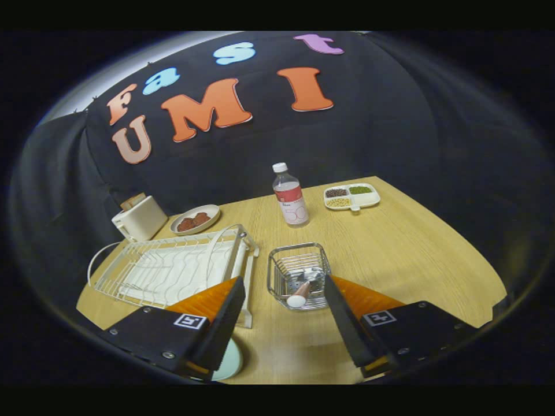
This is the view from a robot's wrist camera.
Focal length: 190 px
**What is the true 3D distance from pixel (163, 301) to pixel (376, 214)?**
548 millimeters

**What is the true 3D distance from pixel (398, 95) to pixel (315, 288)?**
768 millimeters

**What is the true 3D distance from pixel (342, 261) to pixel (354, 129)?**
512 millimeters

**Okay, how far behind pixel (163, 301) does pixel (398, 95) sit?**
168 millimeters

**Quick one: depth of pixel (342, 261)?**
322 millimeters

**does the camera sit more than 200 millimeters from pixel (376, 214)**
Yes

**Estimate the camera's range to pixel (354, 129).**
566 millimeters

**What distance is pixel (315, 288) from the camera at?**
267 millimeters

